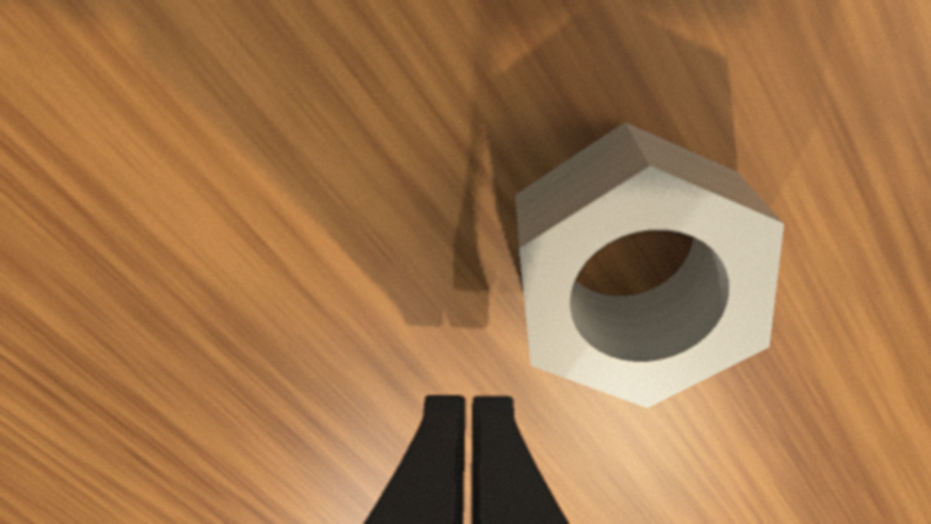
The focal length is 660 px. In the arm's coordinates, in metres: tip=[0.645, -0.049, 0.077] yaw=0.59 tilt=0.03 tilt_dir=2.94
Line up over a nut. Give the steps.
Nut: pixel (664, 318)
Where the gripper would land: (470, 362)
Gap right in the image ~ 0.034 m
Gap up in the image ~ 0.018 m
Image right, in the arm's axes = (cos(yaw), sin(yaw)) = (cos(0.59), sin(0.59)) = (0.831, 0.556)
Image up, in the arm's axes = (-sin(yaw), cos(yaw)) = (-0.556, 0.831)
Move = gap right * image right + gap up * image up = 0.034 * (0.831, 0.556) + 0.018 * (-0.556, 0.831) = (0.018, 0.034) m
Goal = tip + move = (0.645, -0.049) + (0.018, 0.034) = (0.663, -0.015) m
Distance to move = sqrt(0.018**2 + 0.034**2) = 0.038 m
Lined up before the move (within 0.02 m)? 0.038 >= 0.02, so no
